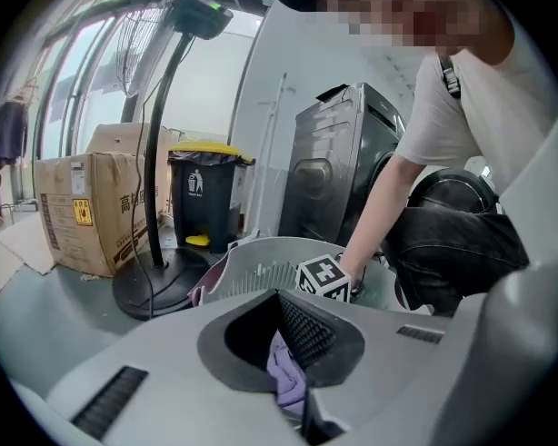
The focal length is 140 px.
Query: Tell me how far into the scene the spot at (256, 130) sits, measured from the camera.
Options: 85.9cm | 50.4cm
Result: 85.9cm
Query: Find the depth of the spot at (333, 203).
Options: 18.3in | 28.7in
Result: 18.3in
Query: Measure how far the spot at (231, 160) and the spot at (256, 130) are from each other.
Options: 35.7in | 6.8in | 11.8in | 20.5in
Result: 20.5in
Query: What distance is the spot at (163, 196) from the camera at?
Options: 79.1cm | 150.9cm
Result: 79.1cm
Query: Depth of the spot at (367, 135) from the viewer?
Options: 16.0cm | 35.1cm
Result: 35.1cm
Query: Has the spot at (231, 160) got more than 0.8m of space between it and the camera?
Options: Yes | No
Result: No
